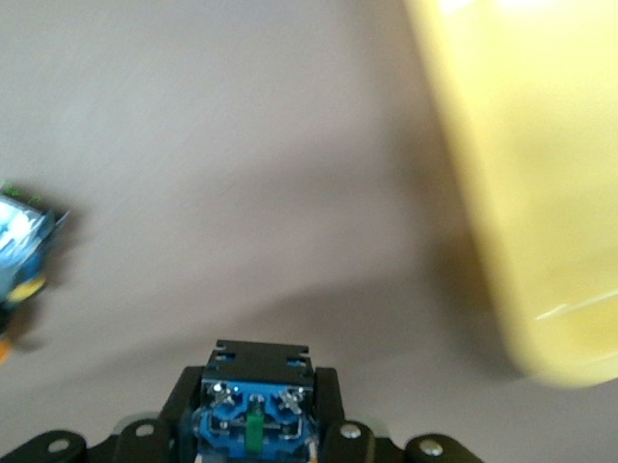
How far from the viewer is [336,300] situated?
233mm

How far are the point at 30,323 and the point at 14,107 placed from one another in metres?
0.105

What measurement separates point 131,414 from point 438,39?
233mm

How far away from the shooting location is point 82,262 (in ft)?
0.722

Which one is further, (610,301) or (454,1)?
(610,301)

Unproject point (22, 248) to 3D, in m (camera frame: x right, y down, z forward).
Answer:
(-0.122, 0.007, 0.190)

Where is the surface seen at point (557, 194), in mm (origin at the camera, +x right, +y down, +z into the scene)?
(122, -18, 230)

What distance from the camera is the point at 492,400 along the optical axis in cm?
24.9

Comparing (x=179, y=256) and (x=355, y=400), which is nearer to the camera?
(x=179, y=256)

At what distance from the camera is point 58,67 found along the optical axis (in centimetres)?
20.2

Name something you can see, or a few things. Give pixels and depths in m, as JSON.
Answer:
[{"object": "button", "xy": [253, 415], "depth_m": 0.135}]

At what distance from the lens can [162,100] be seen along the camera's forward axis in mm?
208

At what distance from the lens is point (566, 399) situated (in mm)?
253

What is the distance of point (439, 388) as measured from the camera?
9.67 inches

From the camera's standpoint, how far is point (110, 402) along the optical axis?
0.235 m

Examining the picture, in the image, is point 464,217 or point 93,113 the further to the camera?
point 464,217

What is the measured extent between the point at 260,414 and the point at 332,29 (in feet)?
0.537

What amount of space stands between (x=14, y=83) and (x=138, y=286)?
0.109 meters
